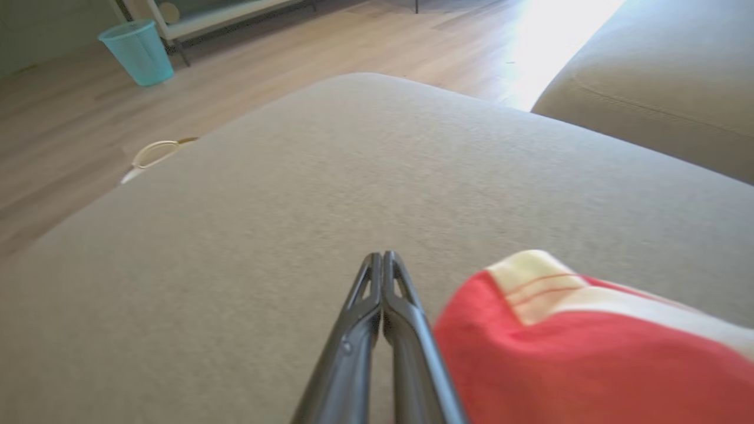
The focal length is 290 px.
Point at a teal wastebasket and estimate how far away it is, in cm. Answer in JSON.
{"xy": [138, 49], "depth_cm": 131.1}
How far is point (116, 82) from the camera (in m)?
1.545
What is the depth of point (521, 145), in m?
0.247
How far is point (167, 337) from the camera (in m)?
0.174
